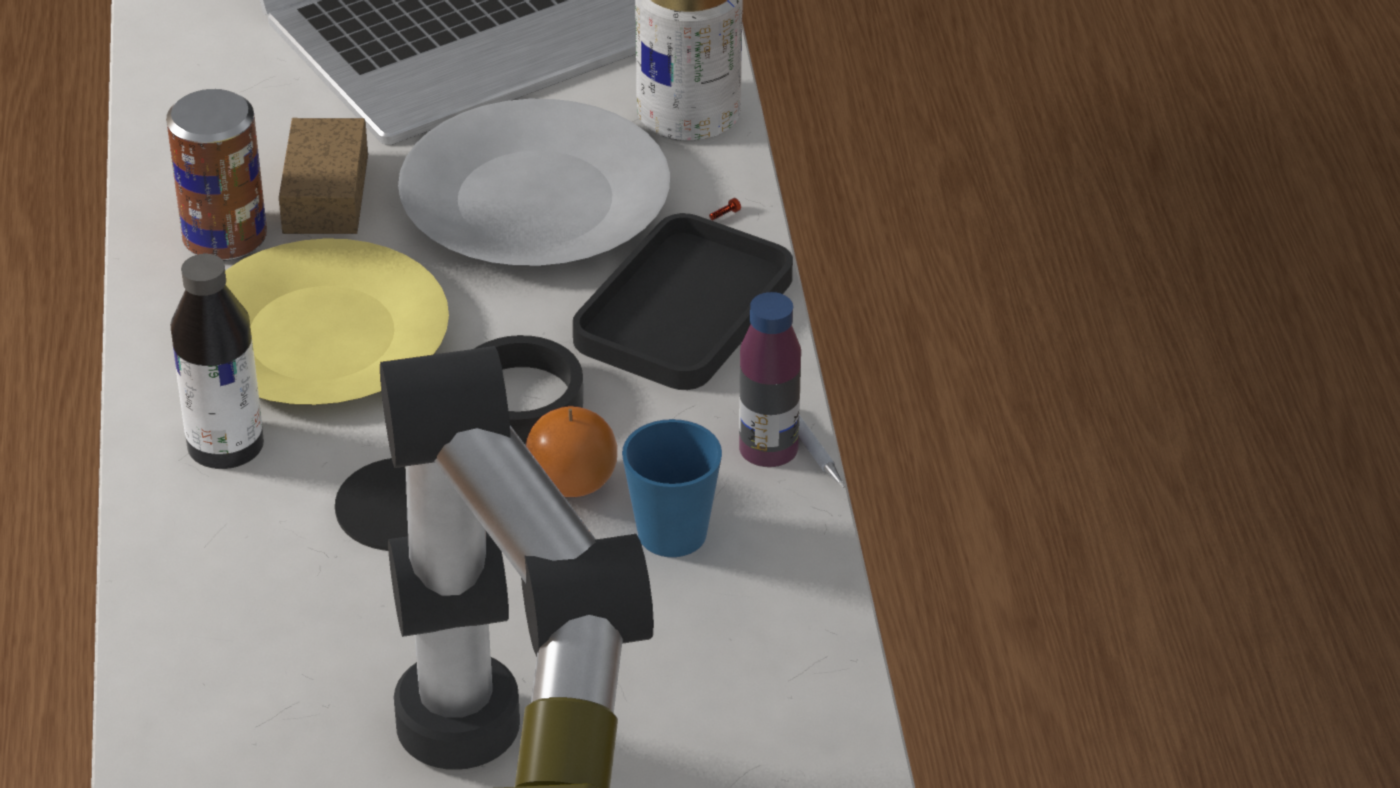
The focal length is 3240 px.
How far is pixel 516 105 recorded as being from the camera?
2.623 m

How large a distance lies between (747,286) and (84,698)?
1029 mm

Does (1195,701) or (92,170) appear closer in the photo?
(1195,701)

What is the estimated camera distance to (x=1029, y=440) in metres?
3.473

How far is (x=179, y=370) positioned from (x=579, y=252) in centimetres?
35.5

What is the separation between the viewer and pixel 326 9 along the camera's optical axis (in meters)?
2.737

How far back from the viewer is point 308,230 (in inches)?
99.55

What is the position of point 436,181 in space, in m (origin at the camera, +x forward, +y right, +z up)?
(2.564, -0.208, 0.168)

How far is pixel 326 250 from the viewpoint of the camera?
8.180ft

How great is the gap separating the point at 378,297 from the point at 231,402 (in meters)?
0.211

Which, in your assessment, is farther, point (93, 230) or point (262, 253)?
point (93, 230)

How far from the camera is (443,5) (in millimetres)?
2742

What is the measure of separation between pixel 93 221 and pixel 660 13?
1385 millimetres

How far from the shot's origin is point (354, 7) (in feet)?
8.988

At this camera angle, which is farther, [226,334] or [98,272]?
[98,272]

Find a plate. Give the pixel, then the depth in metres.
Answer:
[534,182], 2.575 metres

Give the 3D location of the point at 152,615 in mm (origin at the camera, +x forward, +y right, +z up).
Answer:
(2220, -375, -152)

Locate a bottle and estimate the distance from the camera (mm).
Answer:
[215, 368], 2267 mm

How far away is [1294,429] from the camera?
11.441ft
